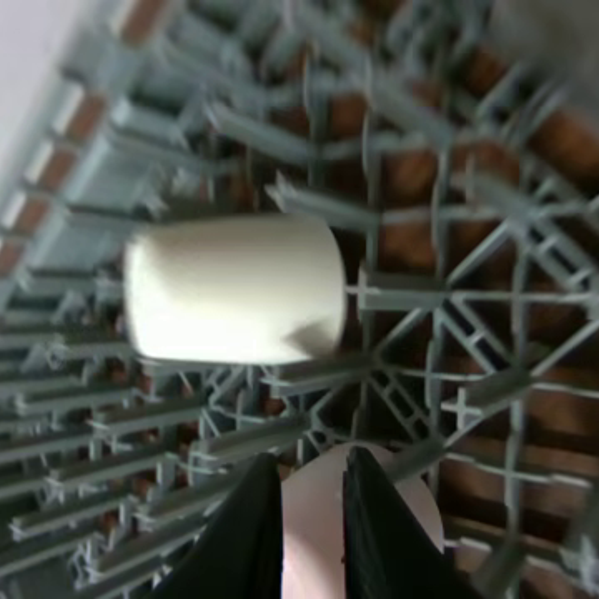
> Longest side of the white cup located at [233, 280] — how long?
0.093 m.
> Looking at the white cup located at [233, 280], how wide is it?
0.062 m.
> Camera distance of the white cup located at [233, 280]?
0.219 m.
